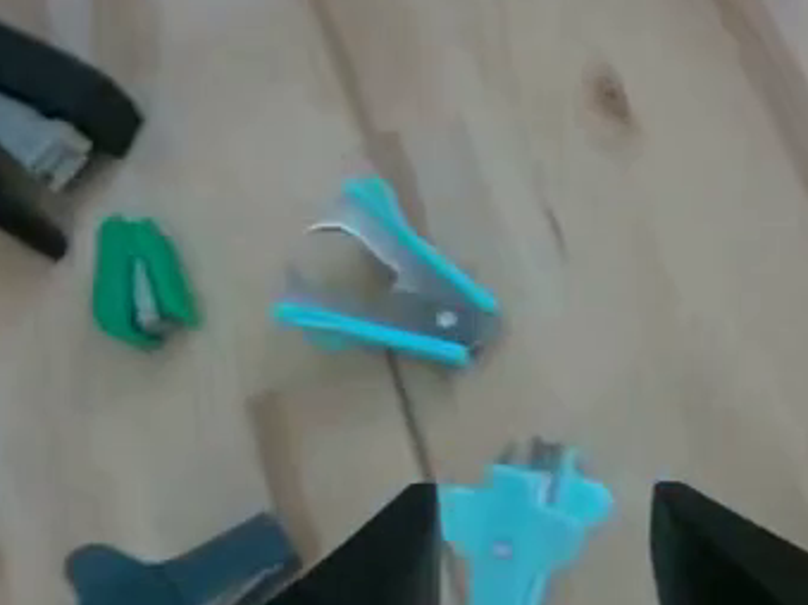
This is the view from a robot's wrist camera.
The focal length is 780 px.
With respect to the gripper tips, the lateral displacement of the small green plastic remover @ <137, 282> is one hundred fourteen millimetres left.
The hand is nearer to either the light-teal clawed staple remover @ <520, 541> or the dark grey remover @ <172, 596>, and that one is the light-teal clawed staple remover.
